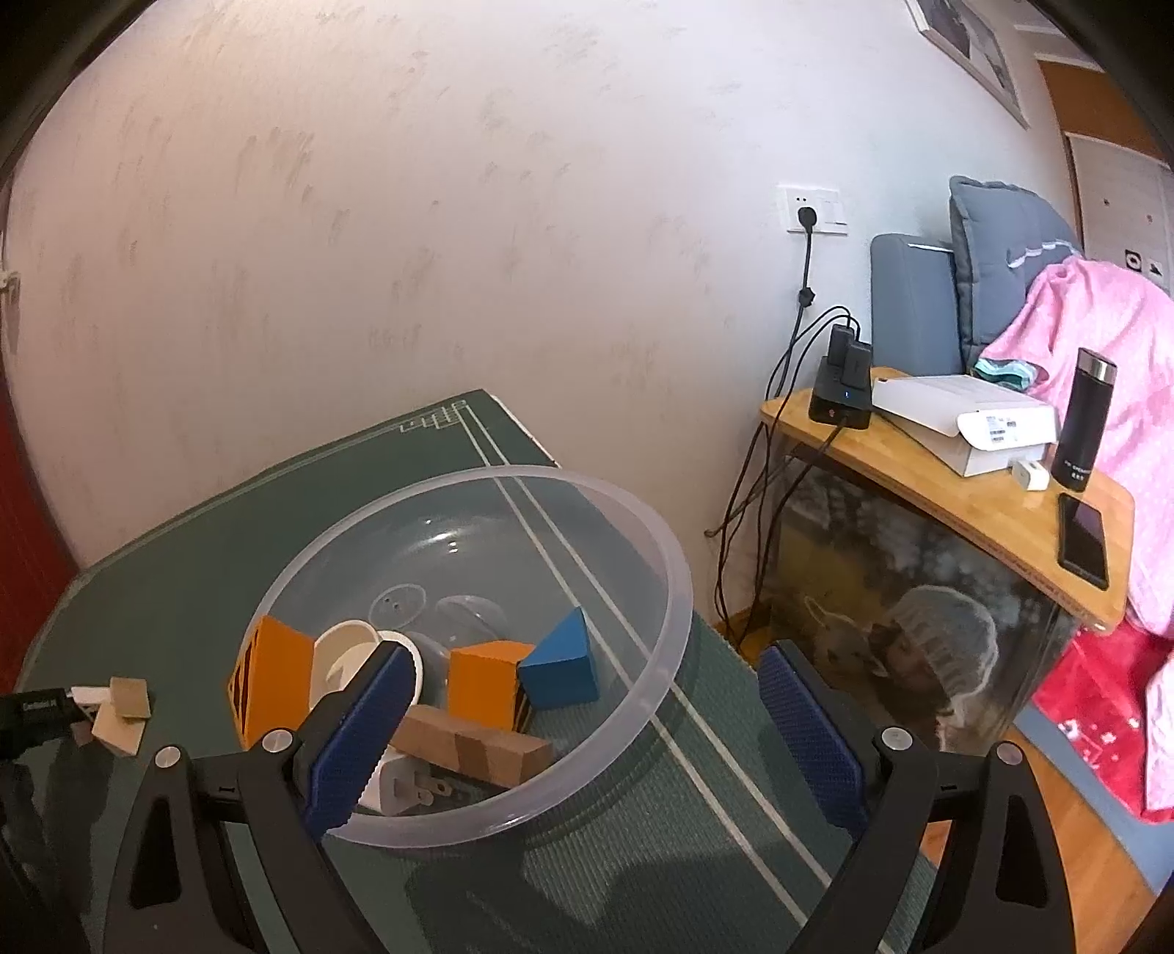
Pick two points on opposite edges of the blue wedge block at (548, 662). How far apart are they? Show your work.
Physical size ≈ 2.8 cm
Edges: (516, 669), (591, 653)
Apparent size = sqrt((591 - 516)^2 + (669 - 653)^2) = 77 px
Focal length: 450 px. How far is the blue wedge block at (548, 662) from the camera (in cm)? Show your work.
Distance = focal length * physical size / apparent size = 450 * 2.8 / 77 = 16.4 cm
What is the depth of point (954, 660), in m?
0.458
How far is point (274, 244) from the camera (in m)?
0.372
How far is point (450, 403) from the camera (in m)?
0.522
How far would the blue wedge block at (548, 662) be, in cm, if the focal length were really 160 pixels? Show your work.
Distance = focal length * physical size / apparent size = 160 * 2.8 / 77 = 5.8 cm
